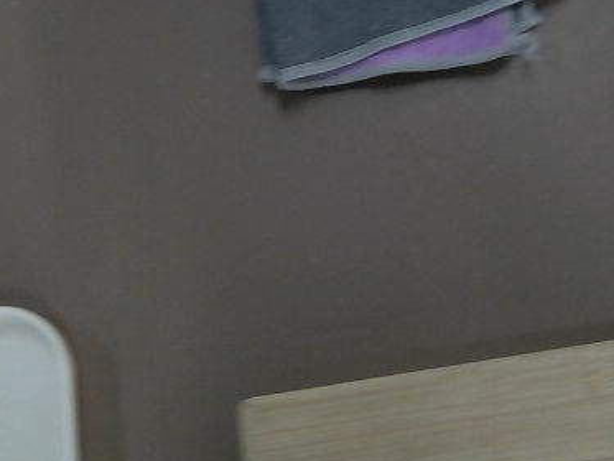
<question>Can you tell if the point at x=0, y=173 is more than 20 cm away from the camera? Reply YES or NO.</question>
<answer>YES.</answer>
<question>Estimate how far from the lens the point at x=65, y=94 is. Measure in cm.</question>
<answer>37 cm.</answer>
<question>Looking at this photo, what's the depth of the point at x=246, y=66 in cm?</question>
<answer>35 cm.</answer>
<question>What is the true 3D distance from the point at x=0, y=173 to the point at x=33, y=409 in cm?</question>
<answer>11 cm.</answer>
